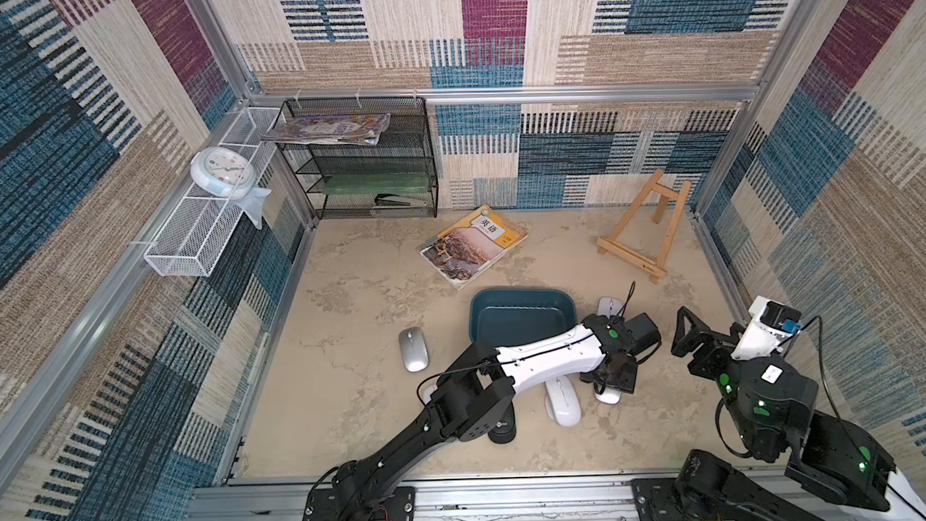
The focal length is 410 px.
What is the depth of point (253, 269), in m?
0.975
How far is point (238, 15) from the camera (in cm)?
82.2
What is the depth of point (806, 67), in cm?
83.9
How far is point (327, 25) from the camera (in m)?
0.836
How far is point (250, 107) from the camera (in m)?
0.932
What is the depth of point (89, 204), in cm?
57.7
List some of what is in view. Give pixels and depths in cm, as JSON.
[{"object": "black stapler on shelf", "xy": [382, 199], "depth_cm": 111.5}, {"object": "magazine on shelf top", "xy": [362, 128], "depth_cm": 88.7}, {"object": "black wire mesh shelf", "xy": [394, 176], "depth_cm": 113.8}, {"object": "small wooden easel", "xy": [622, 252], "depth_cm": 106.5}, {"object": "white round clock", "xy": [228, 173], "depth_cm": 76.6}]
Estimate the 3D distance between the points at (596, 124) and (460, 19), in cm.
42.7
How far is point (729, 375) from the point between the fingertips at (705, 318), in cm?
12.4
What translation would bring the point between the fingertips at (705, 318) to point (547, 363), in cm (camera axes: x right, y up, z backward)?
-25.7, -6.0, 4.5
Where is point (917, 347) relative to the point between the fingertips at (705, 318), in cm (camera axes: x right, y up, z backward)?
32.5, -4.4, 1.0
